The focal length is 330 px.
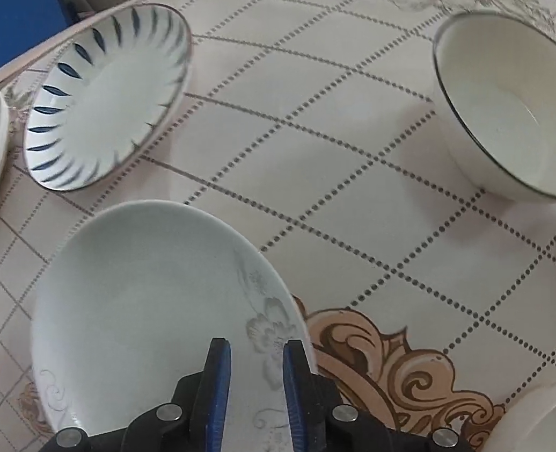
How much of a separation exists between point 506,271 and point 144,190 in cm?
24.3

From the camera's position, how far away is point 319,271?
0.186 m

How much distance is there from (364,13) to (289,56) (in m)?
0.073

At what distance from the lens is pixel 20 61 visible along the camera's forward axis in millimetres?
324

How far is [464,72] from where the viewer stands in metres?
0.187

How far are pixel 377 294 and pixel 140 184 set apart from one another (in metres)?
0.175

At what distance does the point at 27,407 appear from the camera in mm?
216

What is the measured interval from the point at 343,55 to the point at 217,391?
21.8cm

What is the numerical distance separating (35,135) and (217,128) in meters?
0.183

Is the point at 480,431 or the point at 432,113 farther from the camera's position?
the point at 432,113

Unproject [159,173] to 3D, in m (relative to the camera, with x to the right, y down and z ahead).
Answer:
(-0.082, -0.038, 0.222)

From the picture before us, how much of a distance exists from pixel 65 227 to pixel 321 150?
21.0cm

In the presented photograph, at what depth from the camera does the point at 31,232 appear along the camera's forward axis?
0.810ft

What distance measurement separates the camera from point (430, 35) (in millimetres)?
199

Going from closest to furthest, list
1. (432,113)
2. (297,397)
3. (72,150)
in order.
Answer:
(297,397)
(432,113)
(72,150)

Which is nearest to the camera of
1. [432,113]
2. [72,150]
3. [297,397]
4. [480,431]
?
[297,397]

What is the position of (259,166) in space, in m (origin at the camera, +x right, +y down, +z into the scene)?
(-0.011, -0.037, 0.206)

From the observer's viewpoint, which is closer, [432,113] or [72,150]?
[432,113]

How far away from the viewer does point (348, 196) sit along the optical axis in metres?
0.190

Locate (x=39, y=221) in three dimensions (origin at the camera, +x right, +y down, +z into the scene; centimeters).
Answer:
(-21.5, -1.0, 24.6)

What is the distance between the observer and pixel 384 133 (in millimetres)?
193

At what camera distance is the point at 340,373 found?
0.563 feet
